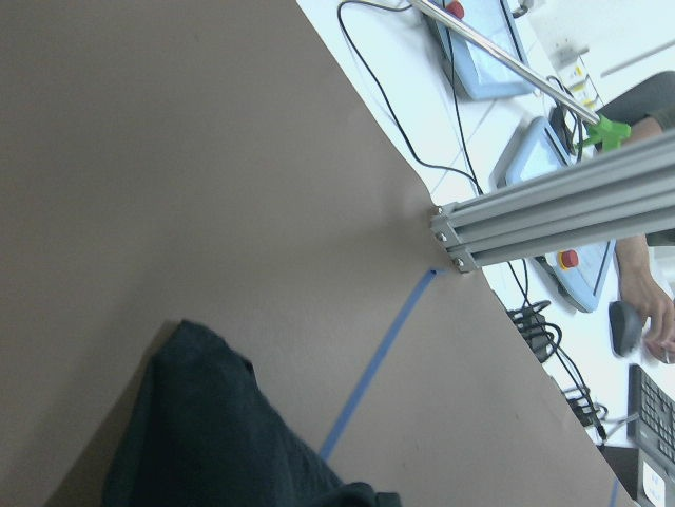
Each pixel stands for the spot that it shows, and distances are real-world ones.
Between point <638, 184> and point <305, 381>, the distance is 28.4 cm.
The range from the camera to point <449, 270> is 49.8 cm.
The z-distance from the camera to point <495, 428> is 49.4 cm.
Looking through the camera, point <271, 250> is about 36.9 cm away.
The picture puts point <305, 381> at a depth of 36.1 cm.
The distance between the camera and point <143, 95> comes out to 33.0 cm.
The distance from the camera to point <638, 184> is 35.8 cm.
